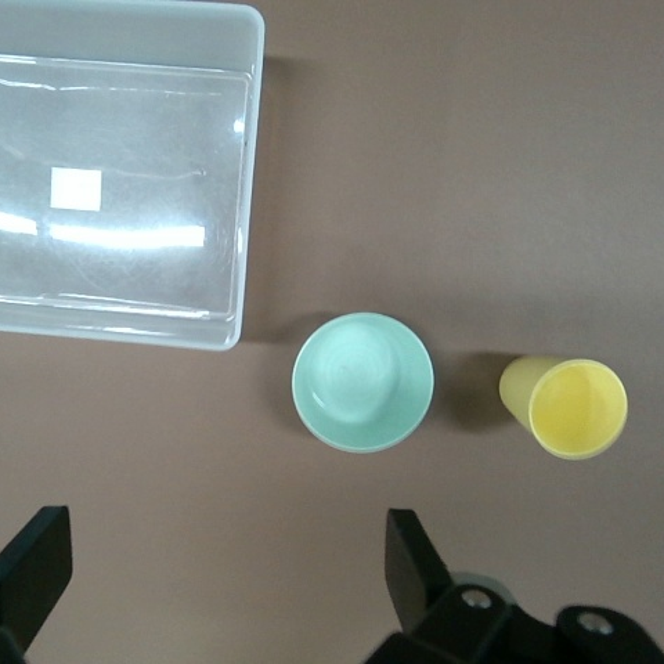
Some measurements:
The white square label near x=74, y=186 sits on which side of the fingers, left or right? left
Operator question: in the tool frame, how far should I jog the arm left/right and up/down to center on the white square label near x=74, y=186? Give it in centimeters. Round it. left: 16 / up: 17
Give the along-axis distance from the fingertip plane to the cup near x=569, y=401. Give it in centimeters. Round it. 30
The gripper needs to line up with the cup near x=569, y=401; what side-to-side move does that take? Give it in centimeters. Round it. right: 28
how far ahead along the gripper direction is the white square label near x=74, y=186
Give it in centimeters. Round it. 33
